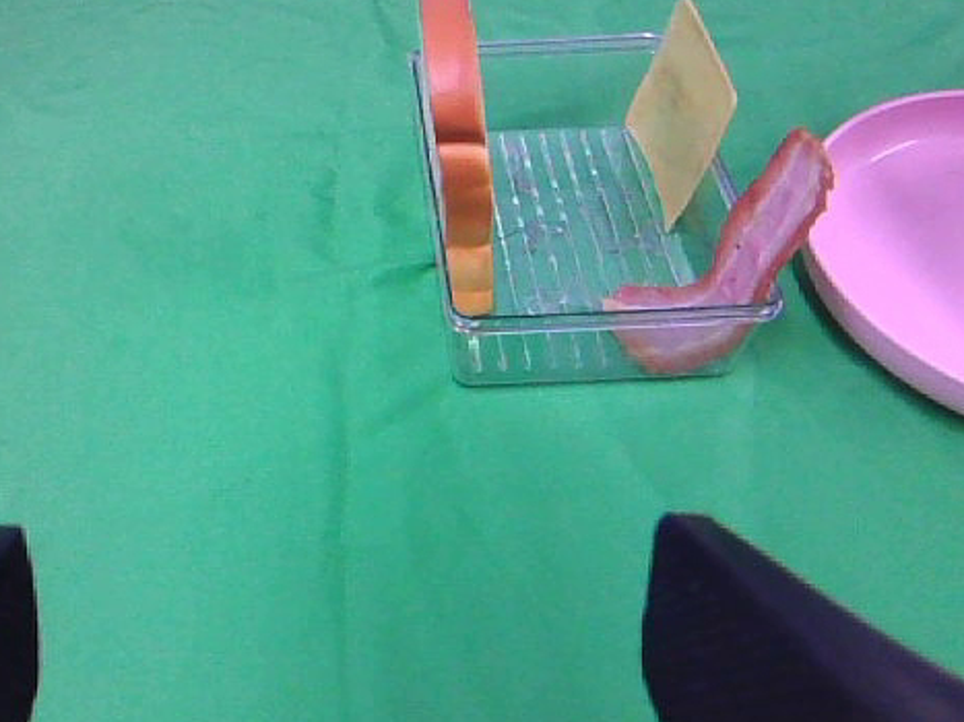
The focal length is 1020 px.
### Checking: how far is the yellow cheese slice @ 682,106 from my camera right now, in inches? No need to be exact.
19

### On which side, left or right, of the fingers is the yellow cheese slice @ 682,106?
right

